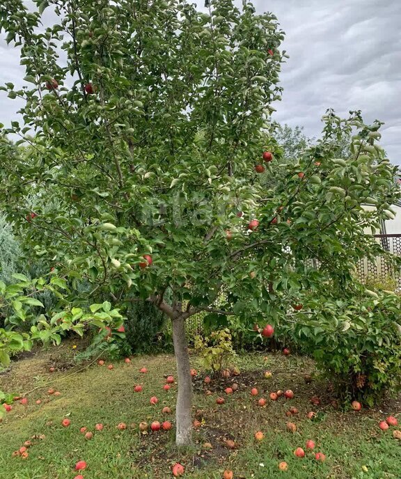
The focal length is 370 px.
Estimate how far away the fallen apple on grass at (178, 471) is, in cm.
243.8
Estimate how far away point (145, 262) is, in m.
1.907
